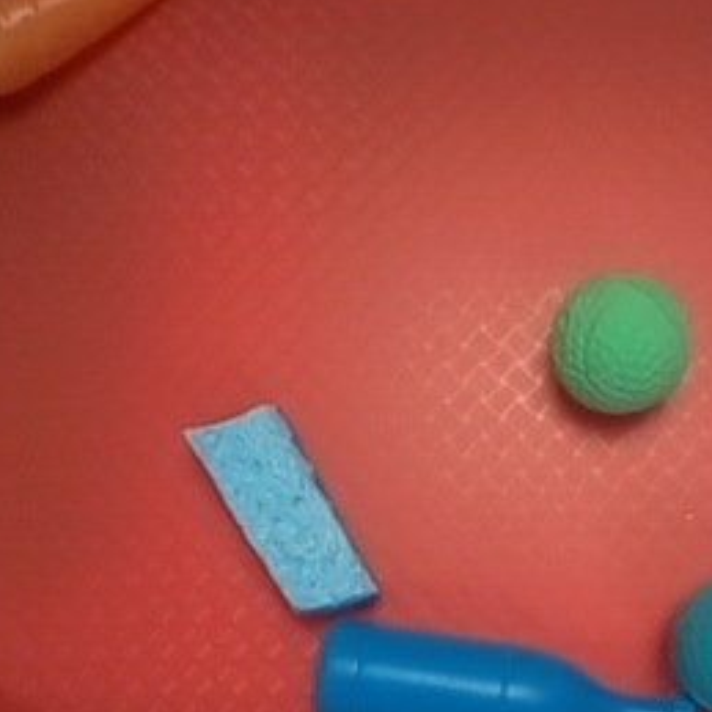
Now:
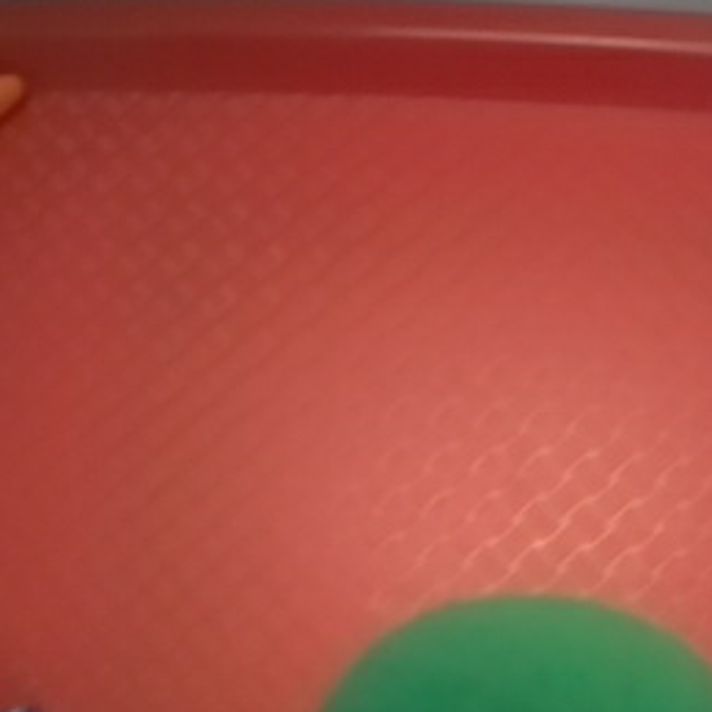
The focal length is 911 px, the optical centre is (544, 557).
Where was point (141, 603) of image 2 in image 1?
[355, 326]
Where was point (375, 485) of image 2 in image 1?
[529, 224]
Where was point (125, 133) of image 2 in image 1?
out of view
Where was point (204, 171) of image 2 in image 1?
out of view
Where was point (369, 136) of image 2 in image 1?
out of view
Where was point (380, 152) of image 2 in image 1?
out of view
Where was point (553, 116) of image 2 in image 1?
out of view
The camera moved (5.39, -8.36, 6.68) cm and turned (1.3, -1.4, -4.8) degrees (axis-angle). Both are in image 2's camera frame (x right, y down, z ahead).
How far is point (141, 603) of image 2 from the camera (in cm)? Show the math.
Same point in image 1: (355, 326)
Lens distortion: small
Without the rotation = (355, 326) rotated by (-1.3, 1.4, 4.8) degrees = (398, 335)
Shift in y = 335 - 603 = -268 px
Pixels from centre = 335 - 557 = -222 px
Depth = (focal length * move down - pixels from centre * move ahead) / shift = (911 * (-8.36) - (-222) * 6.68) / (-268) = (-7615.96 - (-1482.96)) / (-268) = -6133 / (-268) = 22.9 cm
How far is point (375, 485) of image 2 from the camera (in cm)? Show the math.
Same point in image 1: (529, 224)
Lens distortion: small
Without the rotation = (529, 224) rotated by (-1.3, 1.4, 4.8) degrees = (578, 248)
Shift in y = 248 - 485 = -237 px
Pixels from centre = 248 - 557 = -309 px
Depth = (focal length * move down - pixels from centre * move ahead) / shift = (911 * (-8.36) - (-309) * 6.68) / (-237) = (-7615.96 - (-2064.12)) / (-237) = -5551.84 / (-237) = 23.4 cm
